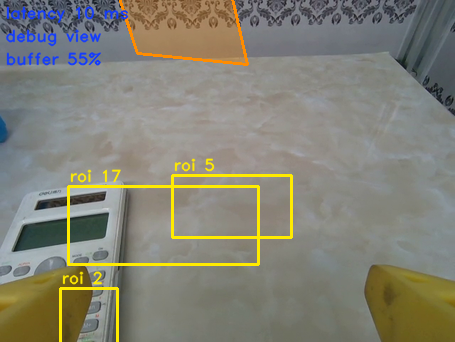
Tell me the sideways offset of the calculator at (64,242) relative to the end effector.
left: 0.109 metres

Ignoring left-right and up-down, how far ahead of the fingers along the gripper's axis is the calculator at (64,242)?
0.078 metres

